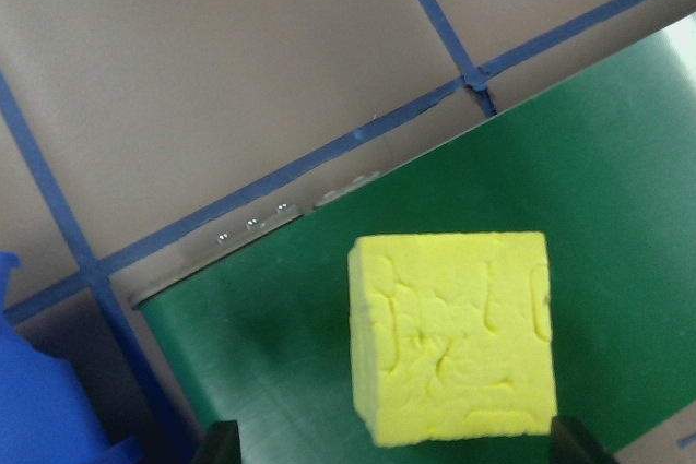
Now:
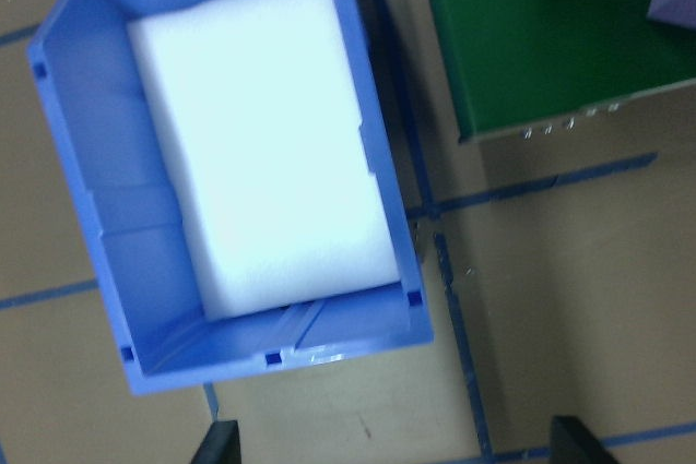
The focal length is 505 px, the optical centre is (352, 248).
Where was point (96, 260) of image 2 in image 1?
out of view
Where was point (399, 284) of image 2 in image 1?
out of view
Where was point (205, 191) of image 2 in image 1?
out of view
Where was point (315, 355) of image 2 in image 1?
out of view
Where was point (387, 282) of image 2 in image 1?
out of view
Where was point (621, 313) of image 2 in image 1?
out of view
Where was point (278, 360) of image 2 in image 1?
out of view
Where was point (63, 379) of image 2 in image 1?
out of view
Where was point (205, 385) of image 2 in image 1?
out of view
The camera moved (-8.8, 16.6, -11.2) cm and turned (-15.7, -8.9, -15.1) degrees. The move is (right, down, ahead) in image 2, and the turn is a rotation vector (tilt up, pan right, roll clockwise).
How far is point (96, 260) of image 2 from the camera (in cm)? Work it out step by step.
Same point in image 1: out of view, so can't triangulate
Depth ≈ 32.2 cm
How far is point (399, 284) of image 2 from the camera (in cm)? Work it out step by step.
Same point in image 1: out of view, so can't triangulate
Depth ≈ 41.3 cm
